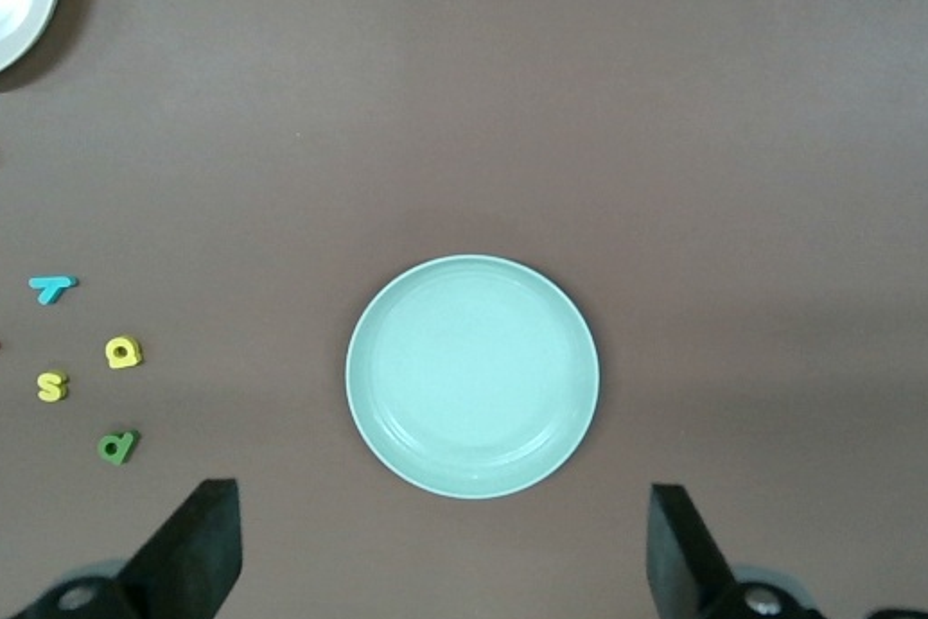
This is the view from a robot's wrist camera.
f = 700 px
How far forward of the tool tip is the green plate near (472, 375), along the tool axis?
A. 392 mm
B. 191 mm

A. 392 mm

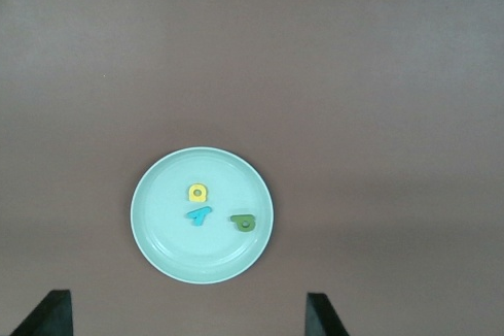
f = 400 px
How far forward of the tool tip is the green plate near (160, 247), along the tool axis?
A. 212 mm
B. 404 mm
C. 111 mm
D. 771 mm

B. 404 mm

